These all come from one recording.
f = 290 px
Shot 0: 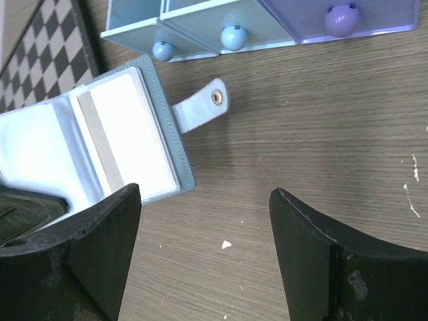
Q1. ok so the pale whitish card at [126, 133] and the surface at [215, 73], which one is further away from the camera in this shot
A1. surface at [215, 73]

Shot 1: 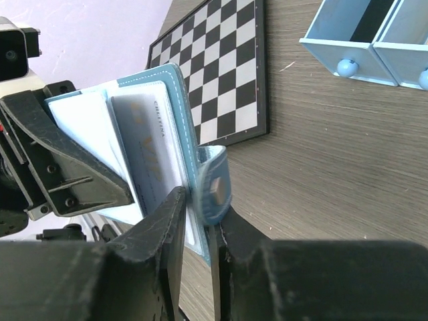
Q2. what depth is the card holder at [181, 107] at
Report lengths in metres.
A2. 0.126

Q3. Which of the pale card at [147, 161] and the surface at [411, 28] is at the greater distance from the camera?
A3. surface at [411, 28]

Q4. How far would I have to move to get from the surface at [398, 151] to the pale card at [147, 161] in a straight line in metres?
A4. 0.238

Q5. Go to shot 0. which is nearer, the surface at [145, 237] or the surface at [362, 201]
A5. surface at [362, 201]

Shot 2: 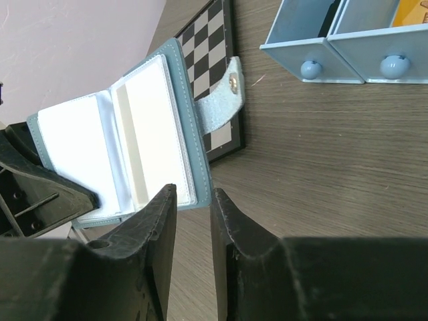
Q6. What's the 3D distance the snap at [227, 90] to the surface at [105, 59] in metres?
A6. 0.668

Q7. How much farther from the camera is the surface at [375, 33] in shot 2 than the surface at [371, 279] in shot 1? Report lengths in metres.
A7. 0.172

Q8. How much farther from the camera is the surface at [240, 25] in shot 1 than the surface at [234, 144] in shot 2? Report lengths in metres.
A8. 0.093

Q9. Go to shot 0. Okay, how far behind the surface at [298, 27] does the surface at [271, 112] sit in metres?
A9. 0.037

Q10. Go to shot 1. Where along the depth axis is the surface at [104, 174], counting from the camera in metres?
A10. 0.190

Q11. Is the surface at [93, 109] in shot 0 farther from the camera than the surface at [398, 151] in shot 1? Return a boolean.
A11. false

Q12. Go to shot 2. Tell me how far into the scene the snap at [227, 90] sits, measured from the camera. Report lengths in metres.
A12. 0.166

